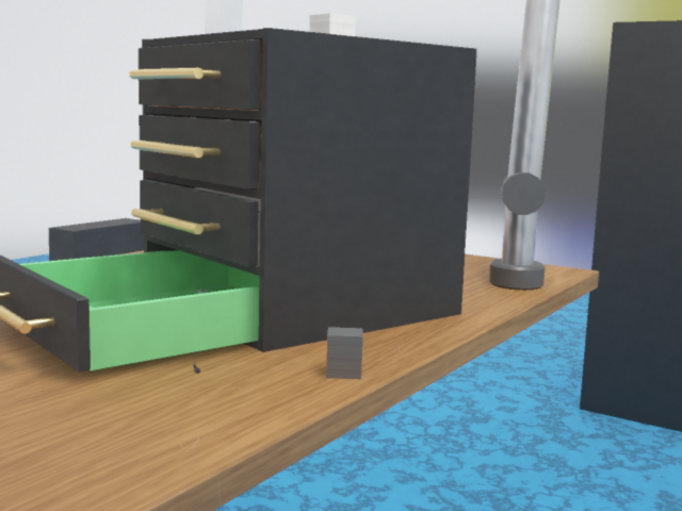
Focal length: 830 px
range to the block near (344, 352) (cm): 80.3
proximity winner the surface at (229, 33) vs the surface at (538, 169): surface at (229, 33)
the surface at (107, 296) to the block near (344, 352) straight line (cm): 38.2
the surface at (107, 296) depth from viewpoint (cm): 104.0
